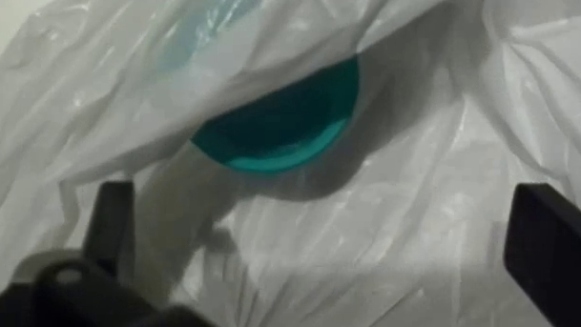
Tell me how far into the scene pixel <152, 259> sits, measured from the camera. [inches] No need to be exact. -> 10 inches
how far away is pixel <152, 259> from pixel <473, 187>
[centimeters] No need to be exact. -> 11 centimeters
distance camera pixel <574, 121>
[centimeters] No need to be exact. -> 23 centimeters
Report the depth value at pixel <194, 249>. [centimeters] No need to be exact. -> 24 centimeters
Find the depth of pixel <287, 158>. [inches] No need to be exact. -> 7 inches
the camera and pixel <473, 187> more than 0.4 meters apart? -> nope
